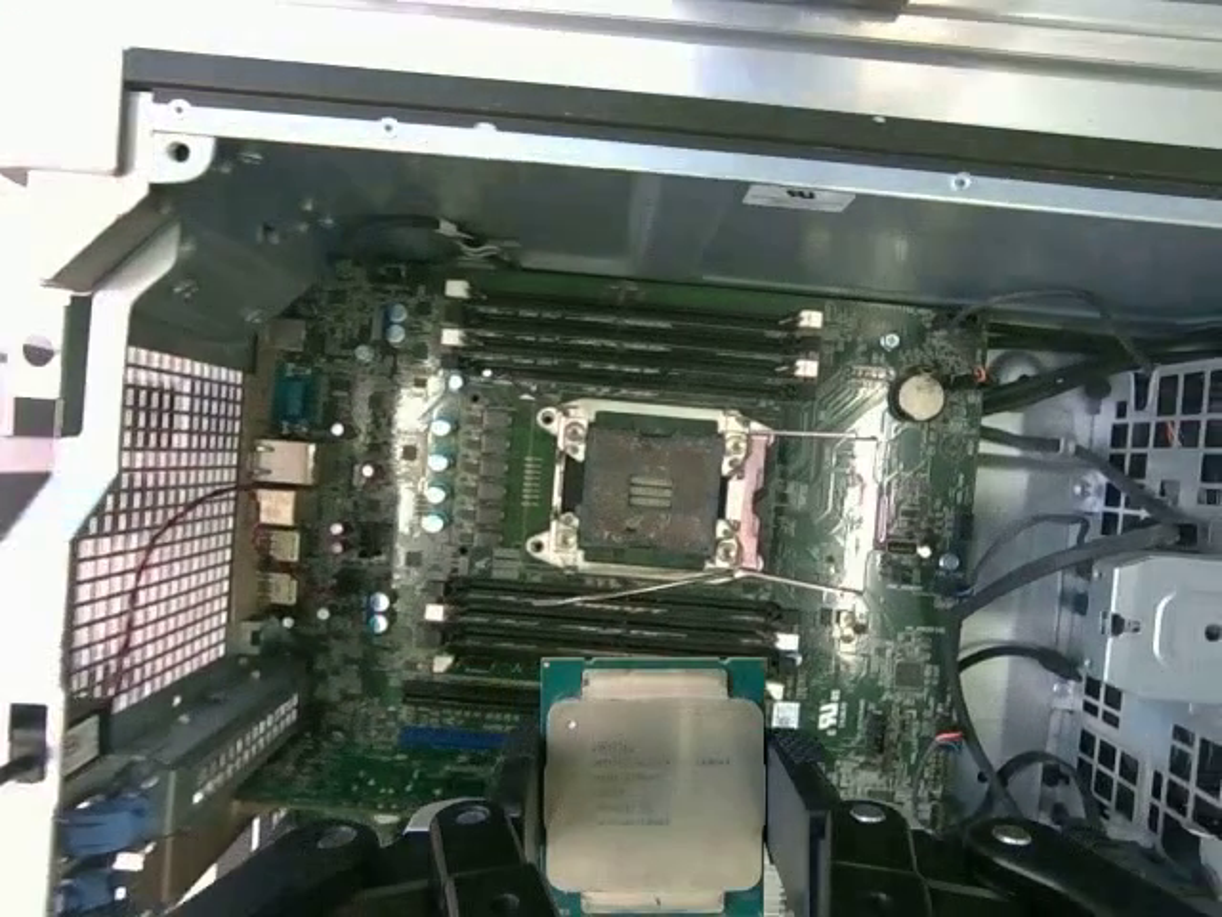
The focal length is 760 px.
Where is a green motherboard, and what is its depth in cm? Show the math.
Position in the image: (545, 444)
Edge pixels: (260, 537), (960, 572)
Span in pixels = sqrt((960 - 260)^2 + (572 - 537)^2) = 701 px
True span: about 30.3 cm
Distance = focal length * true span / span in pixels = 760 * 30.3 / 701 = 32.9 cm
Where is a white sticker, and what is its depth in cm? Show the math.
Position in the image: (821, 205)
Edge pixels: (747, 194), (850, 202)
Span in pixels = sqrt((850 - 747)^2 + (202 - 194)^2) = 103 px
True span: about 3.0 cm
Distance = focal length * true span / span in pixels = 760 * 3.0 / 103 = 22.1 cm
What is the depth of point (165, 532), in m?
0.246
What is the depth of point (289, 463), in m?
0.302
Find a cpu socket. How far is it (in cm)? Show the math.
Position in the image: (655, 482)
Edge pixels: (555, 483), (753, 498)
Span in pixels = sqrt((753 - 555)^2 + (498 - 483)^2) = 199 px
True span: about 8.6 cm
Distance = focal length * true span / span in pixels = 760 * 8.6 / 199 = 32.8 cm
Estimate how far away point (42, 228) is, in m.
0.181
